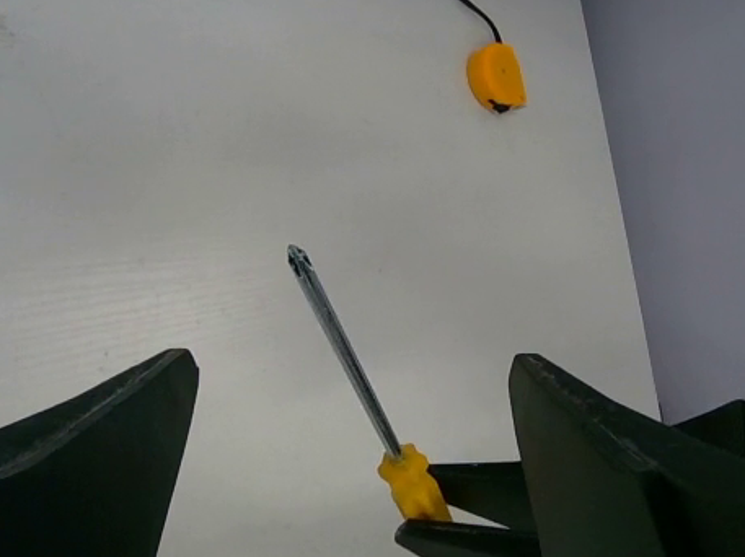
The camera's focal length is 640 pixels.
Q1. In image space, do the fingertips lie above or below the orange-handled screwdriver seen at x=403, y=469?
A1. The fingertips appear above the orange-handled screwdriver seen at x=403, y=469 in the 2D image.

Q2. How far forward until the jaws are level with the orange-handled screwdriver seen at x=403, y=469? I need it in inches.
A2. Along where the gripper points, the separation between its tips and the orange-handled screwdriver seen at x=403, y=469 is 0.3in.

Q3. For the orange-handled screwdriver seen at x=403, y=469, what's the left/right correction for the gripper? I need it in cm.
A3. For the fingers to line up with the orange-handled screwdriver seen at x=403, y=469, the hand should shift 1.4cm right.

